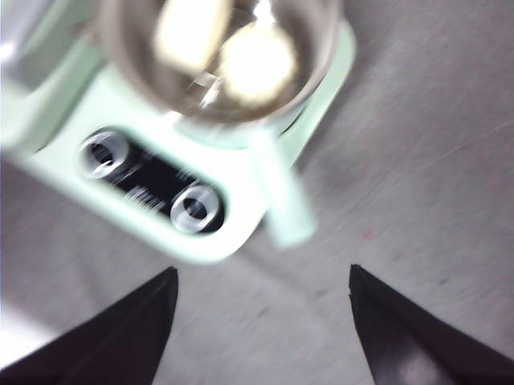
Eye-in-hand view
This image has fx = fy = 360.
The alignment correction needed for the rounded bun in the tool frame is 0.4 cm left and 6.3 cm up.
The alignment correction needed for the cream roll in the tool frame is 5.2 cm left and 8.4 cm up.
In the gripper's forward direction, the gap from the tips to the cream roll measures 17.0 cm.
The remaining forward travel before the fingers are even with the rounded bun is 16.5 cm.
